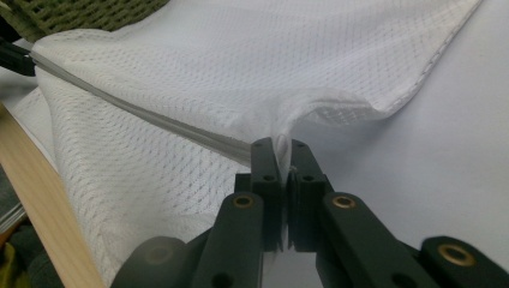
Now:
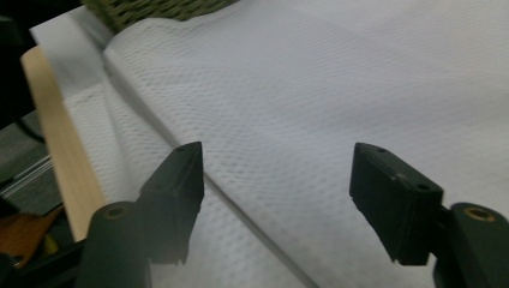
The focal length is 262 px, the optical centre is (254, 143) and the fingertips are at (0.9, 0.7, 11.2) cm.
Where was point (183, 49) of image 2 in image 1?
[109, 43]
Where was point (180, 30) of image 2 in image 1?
[110, 37]
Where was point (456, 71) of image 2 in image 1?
[324, 16]
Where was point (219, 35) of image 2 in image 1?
[145, 36]
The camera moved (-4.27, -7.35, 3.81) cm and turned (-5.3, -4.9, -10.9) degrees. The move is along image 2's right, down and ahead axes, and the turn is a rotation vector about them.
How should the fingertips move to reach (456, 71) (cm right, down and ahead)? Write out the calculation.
Match in image 1: (324, 16)
Lens distortion: small
Corrected for the turn = (324, 16) rotated by (5.3, 4.9, 10.9) degrees = (380, -1)
Parallax in x = 380 − 456 = -76 px
Pixels from centre = 380 − 254 = 126 px
Depth = (focal length × move right − pixels from centre × move ahead) / parallax = (262 × (-4.27) − 126 × 3.81) / (-76) = (-1118.74 − 480.06) / (-76) = -1598.8 / (-76) = 21.0 cm
Right of the camera ≈ 16.5 cm
Down from the camera ≈ -5.9 cm
From the fingertips = (right, down, depth) − fingertips = (16.5, -5.9, 21.0) − (0.9, 0.7, 11.2) = (15.6, -6.6, 9.8) cm
Between the fingers? no
